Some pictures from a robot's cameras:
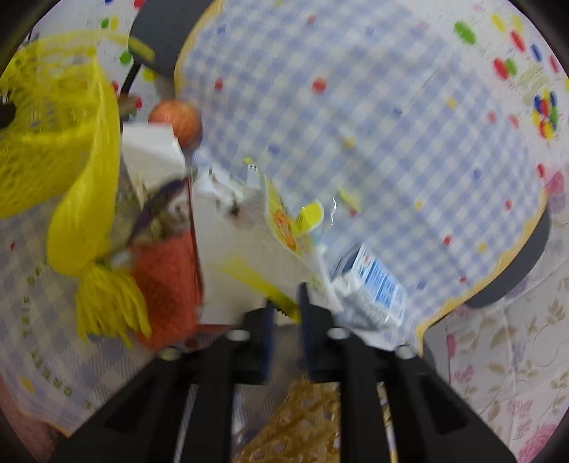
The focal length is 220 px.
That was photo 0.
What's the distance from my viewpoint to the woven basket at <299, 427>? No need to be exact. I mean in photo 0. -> roughly 139 millimeters
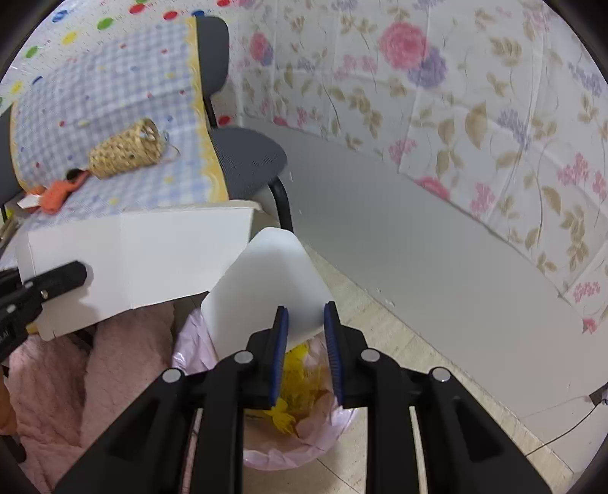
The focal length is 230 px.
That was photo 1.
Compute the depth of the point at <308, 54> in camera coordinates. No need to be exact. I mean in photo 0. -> roughly 175 millimeters
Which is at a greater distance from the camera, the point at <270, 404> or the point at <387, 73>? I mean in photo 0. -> the point at <387, 73>
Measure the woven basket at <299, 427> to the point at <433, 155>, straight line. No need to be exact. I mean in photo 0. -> roughly 314 millimeters
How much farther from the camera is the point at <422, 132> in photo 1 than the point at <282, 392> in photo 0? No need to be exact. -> 203 millimeters
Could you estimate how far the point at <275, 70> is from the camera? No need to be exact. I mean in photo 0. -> roughly 194 millimeters
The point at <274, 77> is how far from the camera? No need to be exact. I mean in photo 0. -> roughly 199 millimeters
